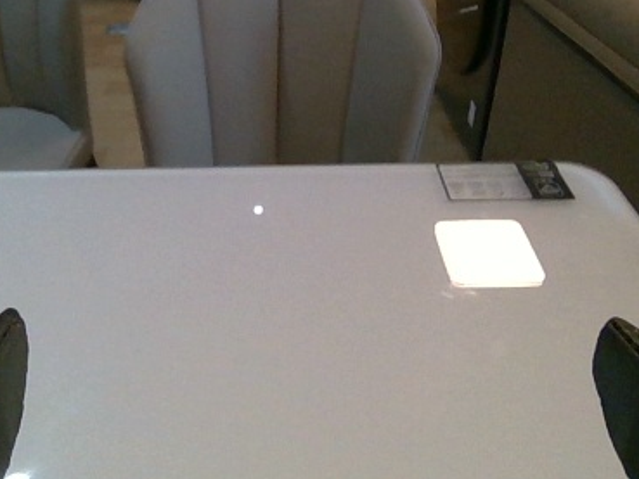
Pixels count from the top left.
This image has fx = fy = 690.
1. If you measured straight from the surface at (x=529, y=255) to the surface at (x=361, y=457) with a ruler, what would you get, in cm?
about 31cm
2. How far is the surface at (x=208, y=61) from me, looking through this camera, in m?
about 1.00m
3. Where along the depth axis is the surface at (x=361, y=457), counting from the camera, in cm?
about 52cm
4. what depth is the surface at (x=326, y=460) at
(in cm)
about 52cm
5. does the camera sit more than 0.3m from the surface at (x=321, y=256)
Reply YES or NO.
YES
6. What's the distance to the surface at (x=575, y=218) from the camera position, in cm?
about 77cm
